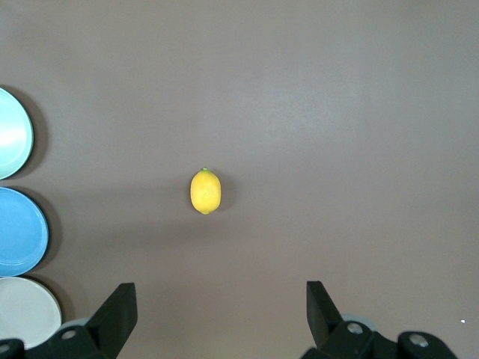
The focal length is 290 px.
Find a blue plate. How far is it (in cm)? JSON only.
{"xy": [24, 228], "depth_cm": 62.1}
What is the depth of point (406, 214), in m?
0.618
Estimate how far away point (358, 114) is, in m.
0.593
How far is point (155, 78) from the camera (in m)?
0.589
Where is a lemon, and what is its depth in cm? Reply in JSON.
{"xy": [205, 183], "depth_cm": 55.9}
